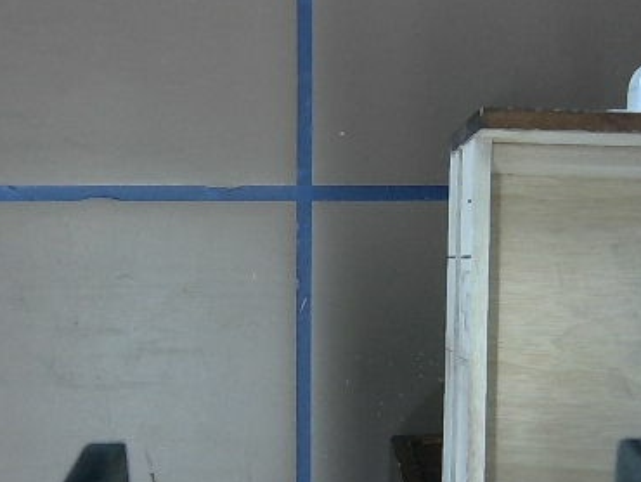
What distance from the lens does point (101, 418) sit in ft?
1.77

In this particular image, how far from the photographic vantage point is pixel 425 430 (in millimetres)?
546

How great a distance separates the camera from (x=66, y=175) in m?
0.52

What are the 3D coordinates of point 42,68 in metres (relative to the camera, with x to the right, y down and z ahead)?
(-0.177, -0.110, 0.516)

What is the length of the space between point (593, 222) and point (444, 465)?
0.488ft

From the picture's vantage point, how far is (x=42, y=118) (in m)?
0.52

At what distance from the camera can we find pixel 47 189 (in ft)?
1.72

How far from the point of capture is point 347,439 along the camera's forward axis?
21.46 inches

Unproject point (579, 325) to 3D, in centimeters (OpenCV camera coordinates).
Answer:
(13.5, 4.4, 42.1)

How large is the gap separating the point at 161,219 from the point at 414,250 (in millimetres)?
167

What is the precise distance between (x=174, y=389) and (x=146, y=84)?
0.20m

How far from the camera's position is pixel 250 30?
517mm

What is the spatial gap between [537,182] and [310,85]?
16.9 cm

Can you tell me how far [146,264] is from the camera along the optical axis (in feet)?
1.74

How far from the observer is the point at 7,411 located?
53.8cm

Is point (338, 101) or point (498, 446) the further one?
point (338, 101)

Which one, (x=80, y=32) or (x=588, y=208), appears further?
(x=80, y=32)

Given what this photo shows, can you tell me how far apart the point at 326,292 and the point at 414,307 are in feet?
0.20

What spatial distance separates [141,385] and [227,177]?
0.15 m

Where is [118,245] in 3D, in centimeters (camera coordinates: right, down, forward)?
(-13.2, 0.3, 52.9)
